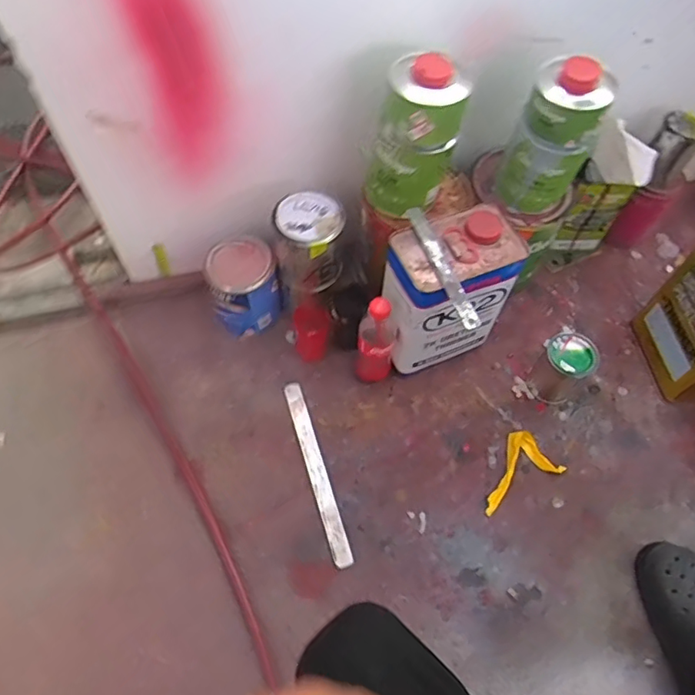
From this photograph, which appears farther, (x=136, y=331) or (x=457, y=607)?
(x=136, y=331)

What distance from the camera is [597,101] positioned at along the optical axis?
72.9 cm

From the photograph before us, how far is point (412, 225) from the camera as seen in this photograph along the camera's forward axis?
2.506 feet

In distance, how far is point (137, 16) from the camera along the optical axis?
0.62m

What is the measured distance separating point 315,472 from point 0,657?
467 millimetres

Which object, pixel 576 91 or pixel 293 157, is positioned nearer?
pixel 576 91

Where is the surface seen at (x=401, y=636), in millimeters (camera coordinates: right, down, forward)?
(49, 260, 503)

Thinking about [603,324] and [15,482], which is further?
[603,324]

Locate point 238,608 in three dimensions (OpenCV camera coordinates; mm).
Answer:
(-144, 346, 743)

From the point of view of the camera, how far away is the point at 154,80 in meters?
0.69

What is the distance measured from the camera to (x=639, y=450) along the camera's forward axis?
34.59 inches

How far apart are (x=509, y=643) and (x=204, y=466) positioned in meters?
0.49

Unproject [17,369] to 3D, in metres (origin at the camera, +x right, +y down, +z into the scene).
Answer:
(-0.534, 0.035, 0.906)

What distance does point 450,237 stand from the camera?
29.85 inches

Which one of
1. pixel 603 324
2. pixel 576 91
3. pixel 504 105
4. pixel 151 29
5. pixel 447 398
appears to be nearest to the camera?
pixel 151 29

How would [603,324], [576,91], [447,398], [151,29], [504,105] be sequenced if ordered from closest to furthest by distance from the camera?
[151,29], [576,91], [504,105], [447,398], [603,324]

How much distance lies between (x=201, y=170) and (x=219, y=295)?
0.609 ft

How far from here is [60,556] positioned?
778 mm

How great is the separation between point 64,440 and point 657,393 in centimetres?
94.8

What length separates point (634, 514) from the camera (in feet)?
2.71

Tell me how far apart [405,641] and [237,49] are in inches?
26.37

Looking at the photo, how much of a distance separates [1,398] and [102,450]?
0.20m

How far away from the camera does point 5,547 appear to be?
0.78 m
